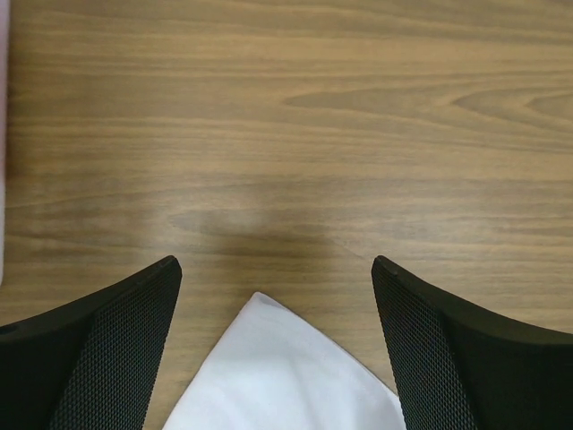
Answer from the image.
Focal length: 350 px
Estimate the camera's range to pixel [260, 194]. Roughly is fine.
About 198 mm
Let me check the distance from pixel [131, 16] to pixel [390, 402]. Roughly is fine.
About 265 mm
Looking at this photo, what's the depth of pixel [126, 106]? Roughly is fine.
About 194 mm
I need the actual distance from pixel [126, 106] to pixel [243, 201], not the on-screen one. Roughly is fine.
About 83 mm
